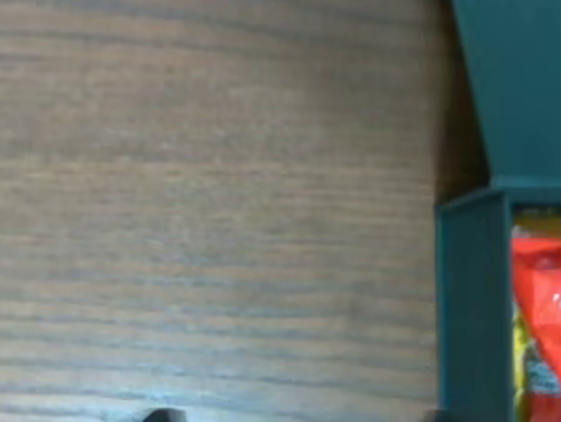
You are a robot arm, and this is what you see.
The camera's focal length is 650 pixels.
[request] Please compare pixel (306, 209) and the container wall at pixel (472, 335) and say which is nearer to the camera.
[reply] The container wall at pixel (472, 335)
[request] Now find how far pixel (108, 273) is from the container wall at pixel (472, 335).
[reply] 16.3 cm
[request] What's the depth to pixel (32, 249)?
[reply] 30.2 cm
[request] Tell me how far it is between pixel (32, 249) and pixel (284, 211).
[reply] 11.7 cm
[request] Where along the depth axis is pixel (274, 231), counting from the camera?
[reply] 30.4 cm
[request] depth of pixel (274, 195)
[reply] 30.5 cm
[request] What's the distance from my viewpoint to pixel (284, 211)?
[reply] 30.5 cm
